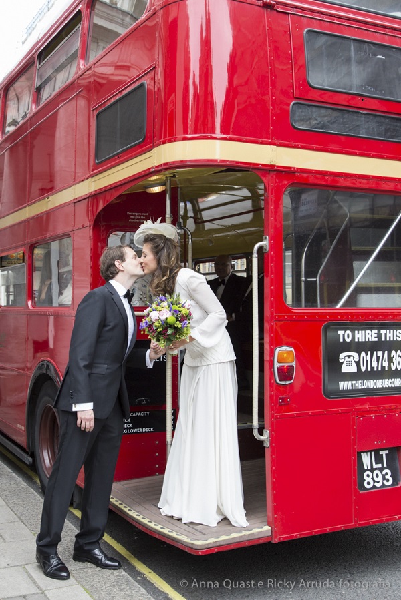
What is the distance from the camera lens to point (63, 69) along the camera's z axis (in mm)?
5742

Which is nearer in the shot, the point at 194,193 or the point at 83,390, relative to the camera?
the point at 83,390

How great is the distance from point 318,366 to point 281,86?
169cm

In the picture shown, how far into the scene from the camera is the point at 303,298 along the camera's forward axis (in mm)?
4004

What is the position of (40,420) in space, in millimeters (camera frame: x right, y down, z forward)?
(-1422, 1075, 5871)

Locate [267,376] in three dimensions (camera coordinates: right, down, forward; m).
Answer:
(0.39, 0.45, 3.87)

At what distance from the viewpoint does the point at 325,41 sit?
4.08m

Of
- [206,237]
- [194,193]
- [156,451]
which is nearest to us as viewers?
[156,451]

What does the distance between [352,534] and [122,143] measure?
11.1 feet

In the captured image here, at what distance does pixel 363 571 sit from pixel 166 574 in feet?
4.25

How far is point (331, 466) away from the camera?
3969mm

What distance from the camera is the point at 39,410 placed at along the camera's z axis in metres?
5.91

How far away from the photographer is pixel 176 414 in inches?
204

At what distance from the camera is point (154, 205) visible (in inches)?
203

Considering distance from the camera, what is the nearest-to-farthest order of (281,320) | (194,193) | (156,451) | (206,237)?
(281,320), (156,451), (194,193), (206,237)

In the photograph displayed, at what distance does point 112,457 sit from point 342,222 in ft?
6.91

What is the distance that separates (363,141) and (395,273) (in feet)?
2.90

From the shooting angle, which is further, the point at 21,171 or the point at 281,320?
the point at 21,171

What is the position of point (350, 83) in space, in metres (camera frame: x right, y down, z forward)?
(0.94, -1.35, 4.12)

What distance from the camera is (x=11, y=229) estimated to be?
6.96 meters

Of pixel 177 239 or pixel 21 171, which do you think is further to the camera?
pixel 21 171

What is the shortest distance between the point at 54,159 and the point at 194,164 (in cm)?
234

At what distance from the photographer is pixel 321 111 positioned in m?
4.04
